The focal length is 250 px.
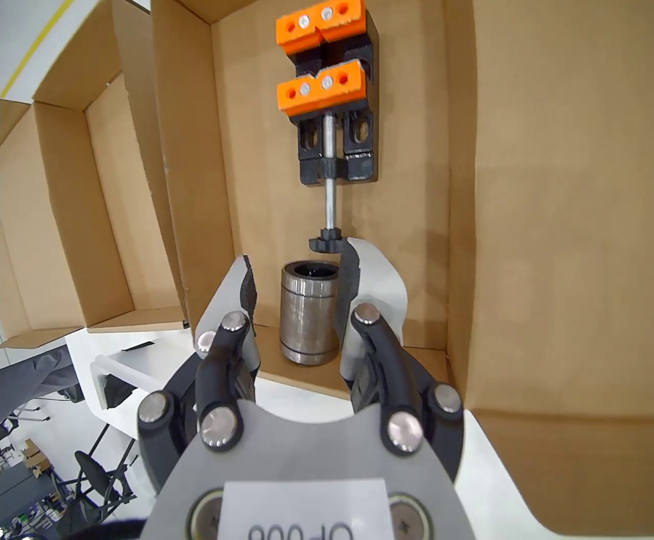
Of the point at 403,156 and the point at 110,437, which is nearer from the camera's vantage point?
the point at 403,156

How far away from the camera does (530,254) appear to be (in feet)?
0.364

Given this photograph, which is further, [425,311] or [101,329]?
[101,329]

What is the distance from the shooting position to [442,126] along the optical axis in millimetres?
163

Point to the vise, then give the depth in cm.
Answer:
(330,91), 14.5 cm

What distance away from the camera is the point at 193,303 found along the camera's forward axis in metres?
0.219

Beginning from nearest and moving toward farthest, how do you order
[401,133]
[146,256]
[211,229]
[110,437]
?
[401,133], [211,229], [146,256], [110,437]

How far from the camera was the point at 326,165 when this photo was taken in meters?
0.170

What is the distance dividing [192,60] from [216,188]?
0.114 meters

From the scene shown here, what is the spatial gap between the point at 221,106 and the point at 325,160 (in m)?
0.142

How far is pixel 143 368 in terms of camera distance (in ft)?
0.741

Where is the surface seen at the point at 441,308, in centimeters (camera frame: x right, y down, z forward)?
(9.6, 3.5, 18.9)

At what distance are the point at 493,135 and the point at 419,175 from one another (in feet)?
0.228

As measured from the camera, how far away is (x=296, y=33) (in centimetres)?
14.5

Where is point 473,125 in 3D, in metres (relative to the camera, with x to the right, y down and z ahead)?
(0.076, -0.068, 0.113)

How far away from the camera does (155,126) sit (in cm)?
21.1

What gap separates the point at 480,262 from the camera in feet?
0.395
